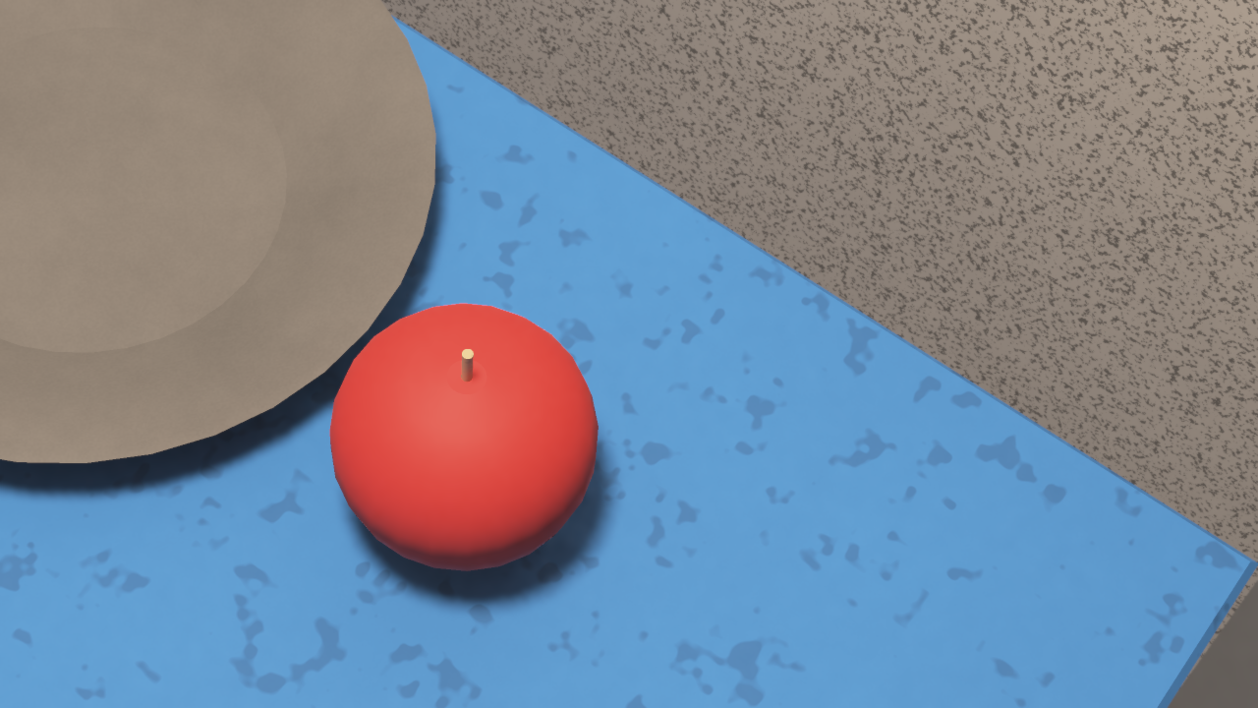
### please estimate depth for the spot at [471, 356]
about 529 mm

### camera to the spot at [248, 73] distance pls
about 635 mm

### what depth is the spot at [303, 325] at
about 589 mm

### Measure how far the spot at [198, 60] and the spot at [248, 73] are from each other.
about 14 mm

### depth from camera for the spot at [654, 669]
about 568 mm

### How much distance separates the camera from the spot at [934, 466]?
about 600 mm

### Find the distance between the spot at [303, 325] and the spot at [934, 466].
about 156 mm

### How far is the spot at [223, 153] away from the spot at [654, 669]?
about 173 mm

